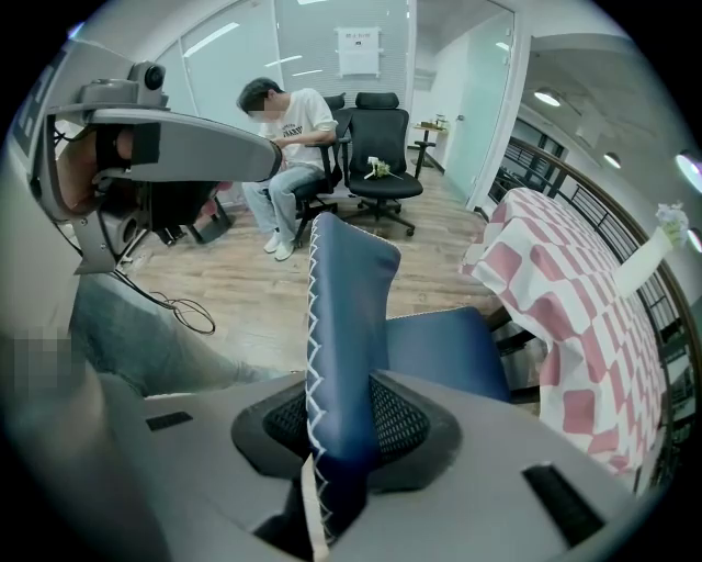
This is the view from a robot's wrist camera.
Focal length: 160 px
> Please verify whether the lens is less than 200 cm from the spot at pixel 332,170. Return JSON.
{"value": true}
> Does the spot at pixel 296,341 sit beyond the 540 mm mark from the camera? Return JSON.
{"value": true}
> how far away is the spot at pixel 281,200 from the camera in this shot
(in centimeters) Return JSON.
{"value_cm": 90.7}
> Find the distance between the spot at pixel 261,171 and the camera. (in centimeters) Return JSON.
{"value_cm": 7.5}
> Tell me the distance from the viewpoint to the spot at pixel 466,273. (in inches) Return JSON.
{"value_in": 20.4}
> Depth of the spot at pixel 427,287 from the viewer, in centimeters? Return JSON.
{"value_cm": 106.1}
